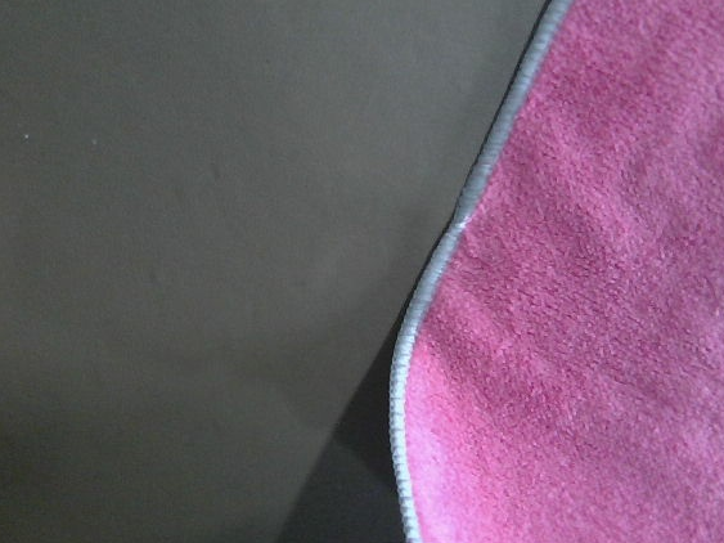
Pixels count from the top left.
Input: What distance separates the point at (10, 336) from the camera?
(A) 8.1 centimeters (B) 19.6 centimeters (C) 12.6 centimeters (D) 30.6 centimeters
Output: (B) 19.6 centimeters
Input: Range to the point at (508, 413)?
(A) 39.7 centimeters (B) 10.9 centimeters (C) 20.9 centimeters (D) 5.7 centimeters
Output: (C) 20.9 centimeters
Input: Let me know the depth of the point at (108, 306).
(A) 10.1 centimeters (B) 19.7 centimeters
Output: (B) 19.7 centimeters
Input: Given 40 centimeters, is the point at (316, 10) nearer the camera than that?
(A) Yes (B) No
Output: (A) Yes
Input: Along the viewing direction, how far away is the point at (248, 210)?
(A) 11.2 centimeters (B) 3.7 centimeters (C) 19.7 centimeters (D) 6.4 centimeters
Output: (C) 19.7 centimeters
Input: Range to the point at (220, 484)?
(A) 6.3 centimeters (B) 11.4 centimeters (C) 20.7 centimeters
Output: (C) 20.7 centimeters
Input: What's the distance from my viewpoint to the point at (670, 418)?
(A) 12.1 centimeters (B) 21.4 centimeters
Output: (B) 21.4 centimeters
